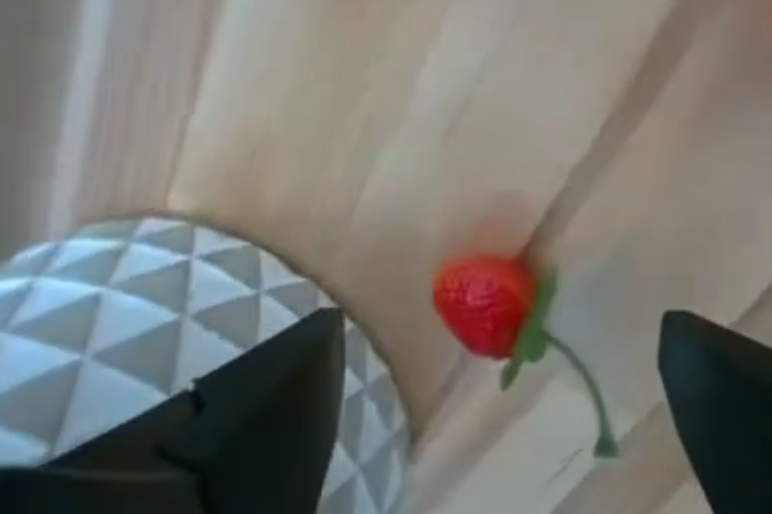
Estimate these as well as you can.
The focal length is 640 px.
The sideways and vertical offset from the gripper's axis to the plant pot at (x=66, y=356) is 7.7 centimetres to the left and 0.5 centimetres down.
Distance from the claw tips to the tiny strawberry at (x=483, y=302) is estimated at 2.6 centimetres.
